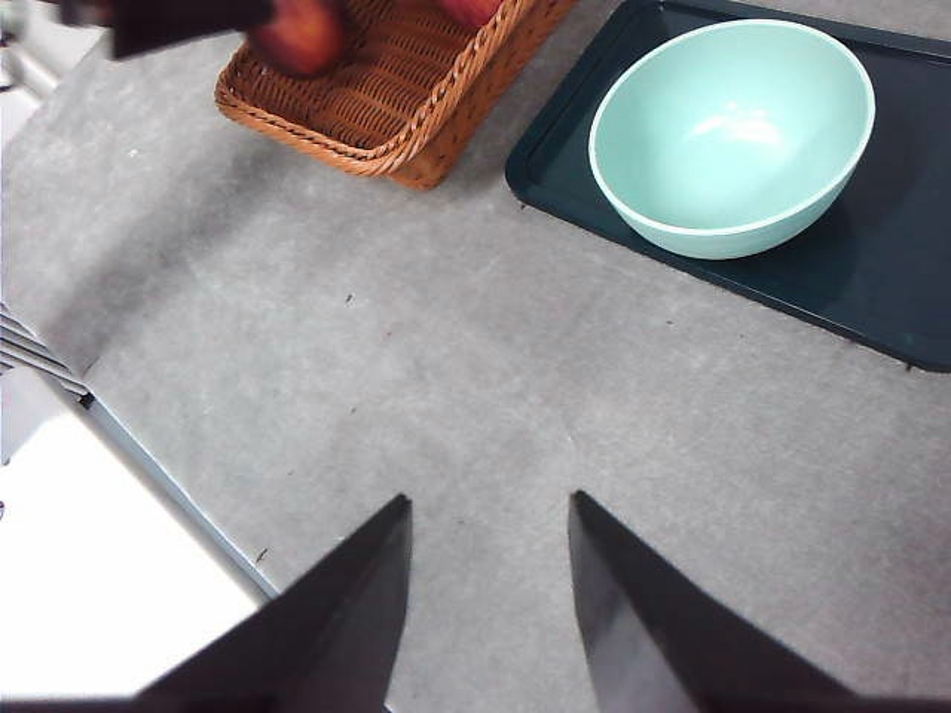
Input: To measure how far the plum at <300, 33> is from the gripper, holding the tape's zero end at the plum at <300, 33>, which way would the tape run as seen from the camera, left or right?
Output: right
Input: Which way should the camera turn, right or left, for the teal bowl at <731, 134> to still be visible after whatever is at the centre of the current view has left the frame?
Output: right
